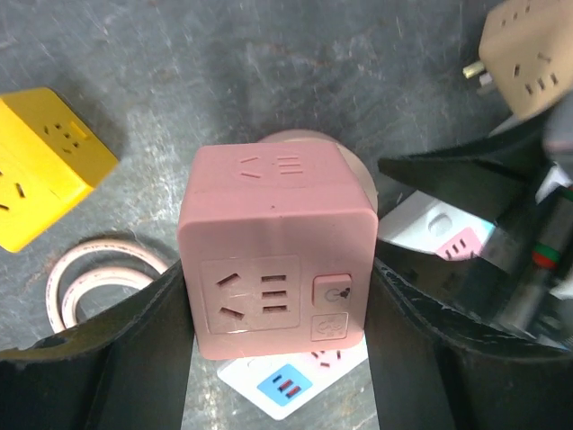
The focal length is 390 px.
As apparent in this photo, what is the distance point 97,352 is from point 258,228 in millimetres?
55

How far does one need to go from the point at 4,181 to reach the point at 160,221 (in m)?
0.099

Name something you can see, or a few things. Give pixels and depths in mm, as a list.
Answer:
- beige cube adapter (546, 49): 206 mm
- yellow cube (10, 174): 188 mm
- pink cube plug (276, 243): 114 mm

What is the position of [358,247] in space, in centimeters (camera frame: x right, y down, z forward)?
(2.2, 1.0, 11.8)

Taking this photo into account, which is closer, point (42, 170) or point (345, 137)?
point (42, 170)

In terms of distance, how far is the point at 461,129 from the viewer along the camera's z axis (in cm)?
27.9

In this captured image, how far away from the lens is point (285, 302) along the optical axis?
12.4 cm

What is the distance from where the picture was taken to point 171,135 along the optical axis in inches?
9.85

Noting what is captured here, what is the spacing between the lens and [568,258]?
13.0 cm

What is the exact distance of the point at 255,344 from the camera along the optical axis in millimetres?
132

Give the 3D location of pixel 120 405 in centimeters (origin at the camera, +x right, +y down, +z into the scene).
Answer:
(-3.1, 3.6, 7.3)

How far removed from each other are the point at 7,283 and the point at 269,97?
224 millimetres

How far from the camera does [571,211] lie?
0.132 metres

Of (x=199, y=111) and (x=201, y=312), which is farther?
(x=199, y=111)

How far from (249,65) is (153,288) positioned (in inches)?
6.92

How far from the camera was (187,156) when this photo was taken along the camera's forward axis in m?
0.257

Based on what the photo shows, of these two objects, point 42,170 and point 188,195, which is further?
point 42,170

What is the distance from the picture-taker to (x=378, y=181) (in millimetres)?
284
